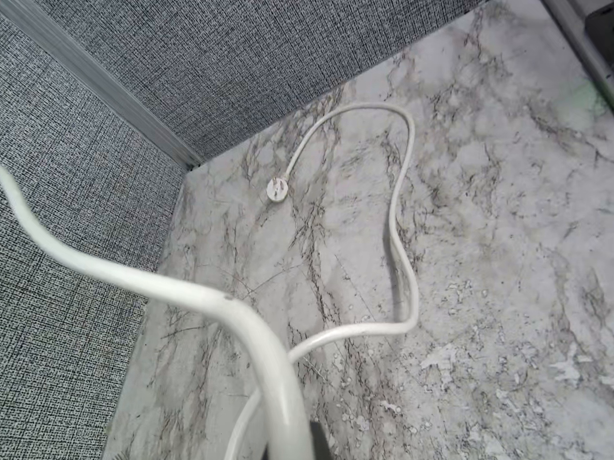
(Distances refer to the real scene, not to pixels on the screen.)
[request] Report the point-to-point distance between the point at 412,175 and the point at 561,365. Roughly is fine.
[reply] 24 centimetres.
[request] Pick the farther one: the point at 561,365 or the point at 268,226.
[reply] The point at 268,226.
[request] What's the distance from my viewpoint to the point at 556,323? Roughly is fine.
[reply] 27 centimetres.
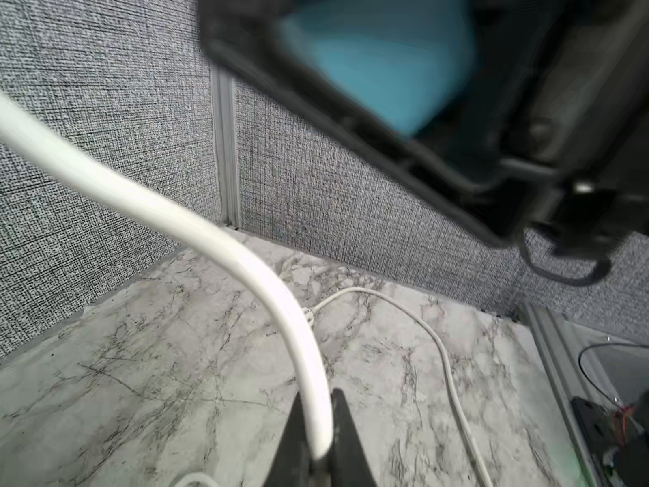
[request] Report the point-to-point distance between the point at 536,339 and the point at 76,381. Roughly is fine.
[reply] 71 centimetres.
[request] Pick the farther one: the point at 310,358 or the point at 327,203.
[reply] The point at 327,203.
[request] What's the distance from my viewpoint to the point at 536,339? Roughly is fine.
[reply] 50 centimetres.
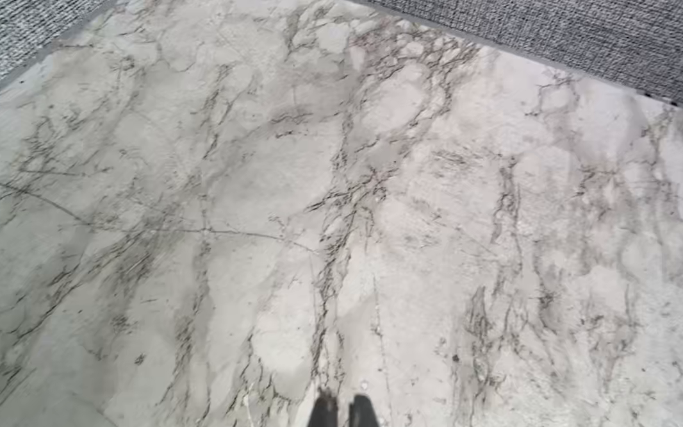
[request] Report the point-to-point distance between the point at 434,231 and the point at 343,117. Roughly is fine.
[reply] 14 centimetres.
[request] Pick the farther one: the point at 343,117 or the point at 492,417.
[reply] The point at 343,117.
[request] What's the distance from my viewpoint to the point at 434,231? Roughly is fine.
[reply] 37 centimetres.
